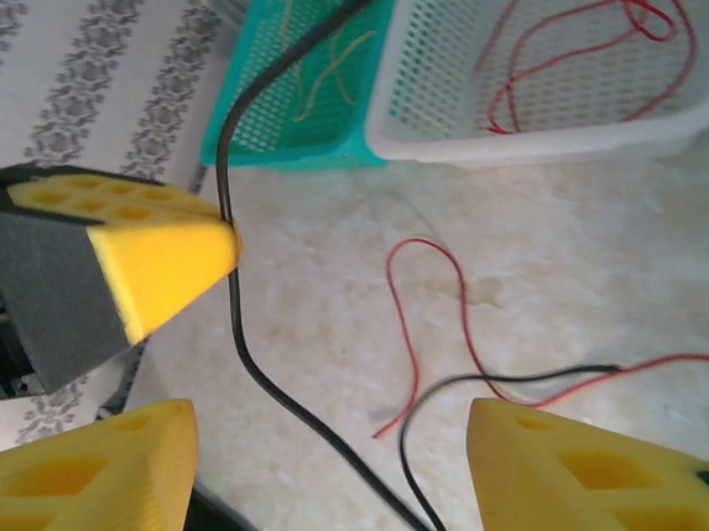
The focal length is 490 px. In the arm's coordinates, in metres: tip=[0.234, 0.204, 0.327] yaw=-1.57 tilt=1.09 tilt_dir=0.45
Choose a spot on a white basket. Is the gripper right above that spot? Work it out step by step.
White basket: at (429, 103)
Going straight down, the gripper lands at: (649, 465)
Error right in the picture ~ -0.090 m
Error up in the picture ~ 0.316 m
Picture right, in the arm's axes = (cos(yaw), sin(yaw)) = (cos(-1.57), sin(-1.57)) = (0.001, -1.000)
Picture up, in the arm's axes = (-sin(yaw), cos(yaw)) = (1.000, 0.001)
Move = error right * picture right + error up * picture up = -0.090 * (0.001, -1.000) + 0.316 * (1.000, 0.001) = (0.316, 0.090) m
Goal = tip + move = (0.234, 0.204) + (0.316, 0.090) = (0.550, 0.294) m
Length of the move = sqrt(0.316**2 + 0.090**2) = 0.329 m
Lined up (within 0.02 m)? 0.329 >= 0.02, so no
